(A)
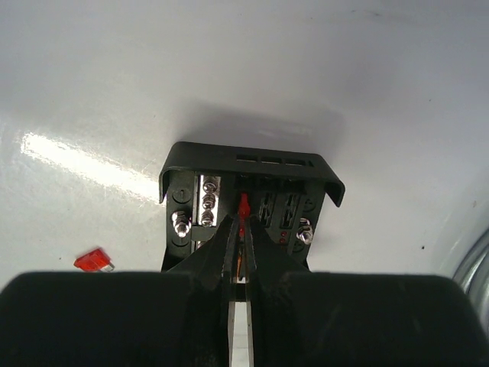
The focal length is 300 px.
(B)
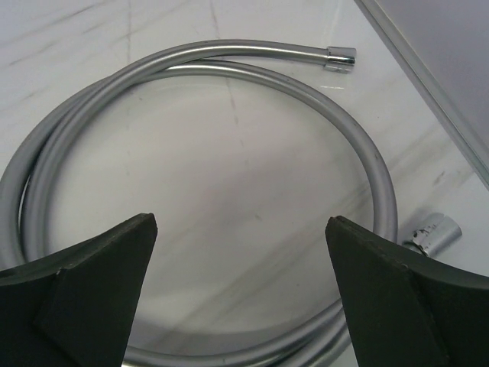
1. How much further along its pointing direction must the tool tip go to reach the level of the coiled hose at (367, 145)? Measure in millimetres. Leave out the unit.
87
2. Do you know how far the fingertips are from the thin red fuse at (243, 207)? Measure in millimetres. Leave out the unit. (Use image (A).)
8
